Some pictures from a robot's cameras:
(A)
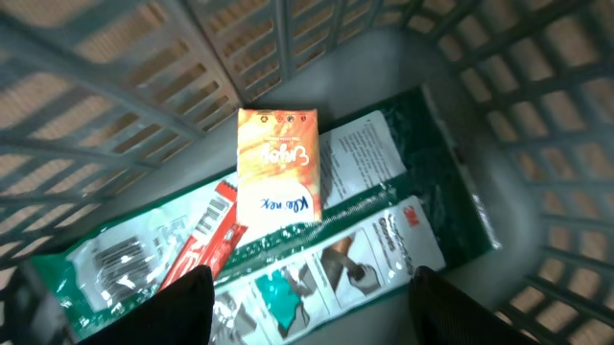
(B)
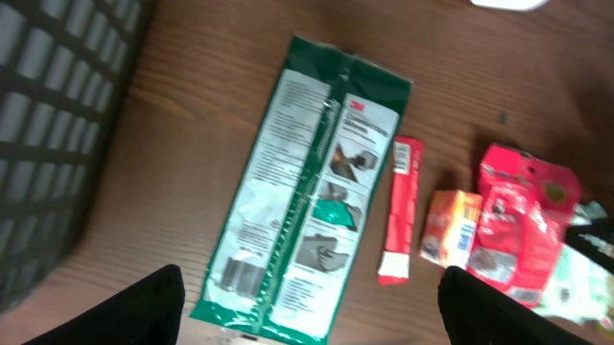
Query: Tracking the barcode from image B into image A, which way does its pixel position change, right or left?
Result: left
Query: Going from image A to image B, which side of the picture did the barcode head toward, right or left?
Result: right
